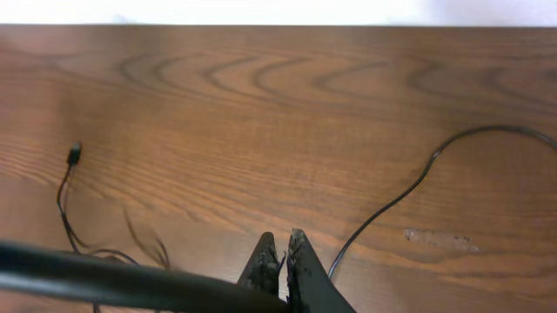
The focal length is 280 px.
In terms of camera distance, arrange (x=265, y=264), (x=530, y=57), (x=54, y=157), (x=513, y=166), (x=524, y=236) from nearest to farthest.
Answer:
(x=265, y=264)
(x=524, y=236)
(x=513, y=166)
(x=530, y=57)
(x=54, y=157)

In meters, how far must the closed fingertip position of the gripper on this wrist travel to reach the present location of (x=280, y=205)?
0.311

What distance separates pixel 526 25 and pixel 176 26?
564 mm

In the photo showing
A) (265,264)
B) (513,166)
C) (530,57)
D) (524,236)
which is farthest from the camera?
(530,57)

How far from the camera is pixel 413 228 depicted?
35.4 centimetres

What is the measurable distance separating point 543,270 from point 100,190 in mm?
631

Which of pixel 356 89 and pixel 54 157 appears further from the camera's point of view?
pixel 54 157

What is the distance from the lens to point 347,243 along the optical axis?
1.203ft

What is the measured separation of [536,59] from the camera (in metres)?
0.369

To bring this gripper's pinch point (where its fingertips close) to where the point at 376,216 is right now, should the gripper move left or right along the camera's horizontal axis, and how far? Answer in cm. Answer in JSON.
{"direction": "right", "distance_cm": 13.1}

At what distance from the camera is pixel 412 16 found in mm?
410

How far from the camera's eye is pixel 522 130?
1.153ft

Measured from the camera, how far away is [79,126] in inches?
21.23

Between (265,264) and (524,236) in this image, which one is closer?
(265,264)

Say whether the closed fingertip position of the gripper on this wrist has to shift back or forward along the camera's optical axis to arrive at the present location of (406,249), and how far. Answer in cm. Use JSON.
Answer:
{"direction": "forward", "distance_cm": 25.5}

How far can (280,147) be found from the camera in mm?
426

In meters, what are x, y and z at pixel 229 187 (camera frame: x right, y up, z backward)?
(-0.071, -0.049, -0.430)

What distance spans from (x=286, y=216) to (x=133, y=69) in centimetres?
41.2

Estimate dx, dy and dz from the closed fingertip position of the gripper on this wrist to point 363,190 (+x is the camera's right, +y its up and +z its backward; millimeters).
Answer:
(118, -13, -286)

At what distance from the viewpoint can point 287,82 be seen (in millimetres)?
453

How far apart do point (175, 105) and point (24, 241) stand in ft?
1.190

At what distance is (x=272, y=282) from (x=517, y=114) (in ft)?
1.417

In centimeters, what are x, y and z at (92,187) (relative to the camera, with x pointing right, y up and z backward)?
(-32.3, -5.7, -49.4)

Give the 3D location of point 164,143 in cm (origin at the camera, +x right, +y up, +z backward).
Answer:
(-19.1, 2.1, -48.1)

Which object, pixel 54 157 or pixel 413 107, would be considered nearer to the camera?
pixel 413 107

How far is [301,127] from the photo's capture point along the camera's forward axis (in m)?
0.426

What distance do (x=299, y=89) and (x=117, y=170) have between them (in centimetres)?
34.4
